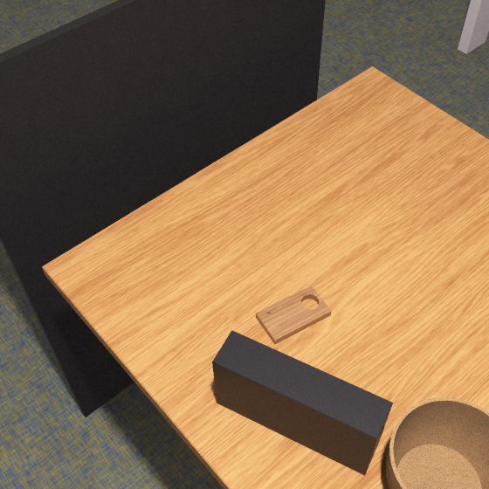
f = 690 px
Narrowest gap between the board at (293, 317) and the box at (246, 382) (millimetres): 71 millimetres
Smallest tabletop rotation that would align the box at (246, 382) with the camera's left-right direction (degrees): 28 deg
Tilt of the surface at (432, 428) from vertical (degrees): 15 deg
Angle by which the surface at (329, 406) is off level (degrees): 0 deg
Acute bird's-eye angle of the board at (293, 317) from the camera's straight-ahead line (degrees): 61 deg
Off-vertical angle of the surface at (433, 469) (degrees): 90 deg
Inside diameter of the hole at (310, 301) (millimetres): 29 millimetres
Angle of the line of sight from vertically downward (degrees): 38 deg
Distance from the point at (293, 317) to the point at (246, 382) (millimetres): 200 millimetres
